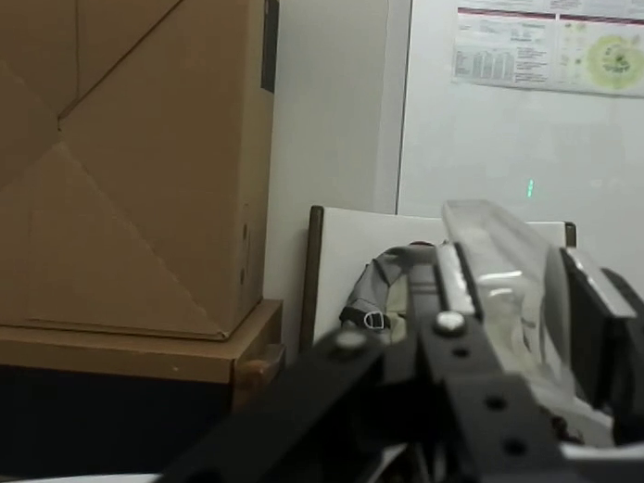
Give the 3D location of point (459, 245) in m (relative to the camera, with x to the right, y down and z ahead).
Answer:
(0.034, 0.001, 0.164)

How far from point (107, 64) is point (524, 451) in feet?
3.552

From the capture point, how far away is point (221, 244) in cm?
109.2

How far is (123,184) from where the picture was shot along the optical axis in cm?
109.1

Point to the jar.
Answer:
(502,280)

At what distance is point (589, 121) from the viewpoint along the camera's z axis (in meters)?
1.376

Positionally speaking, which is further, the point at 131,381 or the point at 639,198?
the point at 639,198

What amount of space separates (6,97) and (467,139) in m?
0.847

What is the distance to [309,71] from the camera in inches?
53.43

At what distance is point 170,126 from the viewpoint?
1.079m

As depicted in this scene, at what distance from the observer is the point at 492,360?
112 millimetres

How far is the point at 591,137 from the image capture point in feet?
4.527

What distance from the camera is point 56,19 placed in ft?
3.485

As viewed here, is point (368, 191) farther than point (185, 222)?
Yes

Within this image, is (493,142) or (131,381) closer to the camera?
(131,381)

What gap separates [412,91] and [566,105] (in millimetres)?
325

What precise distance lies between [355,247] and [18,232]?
1.862ft

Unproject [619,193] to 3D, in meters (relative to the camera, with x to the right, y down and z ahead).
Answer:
(0.632, -0.102, 1.390)
